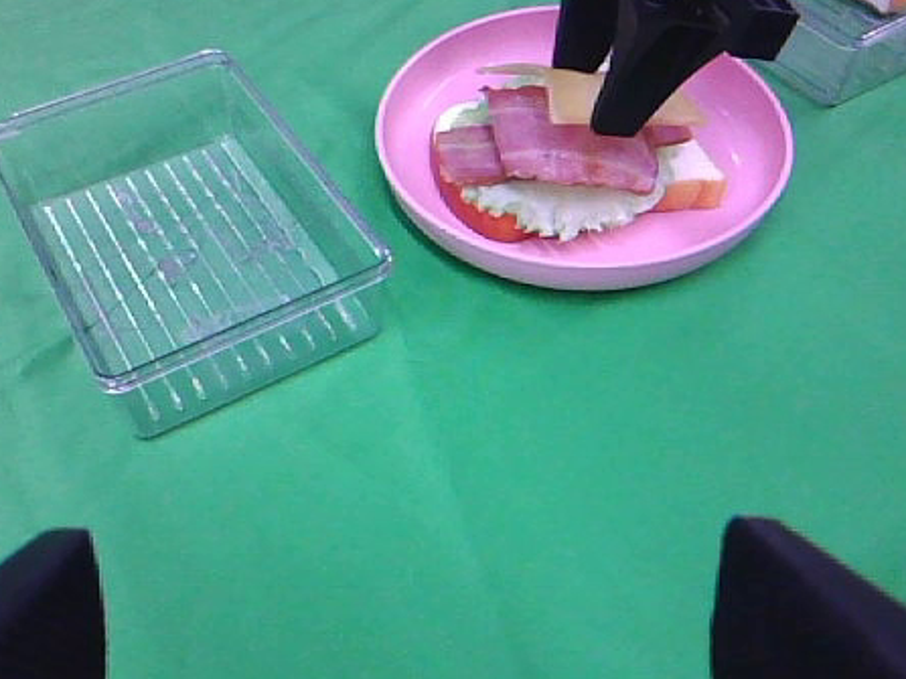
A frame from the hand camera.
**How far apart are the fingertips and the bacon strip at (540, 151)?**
37.5 cm from the fingertips.

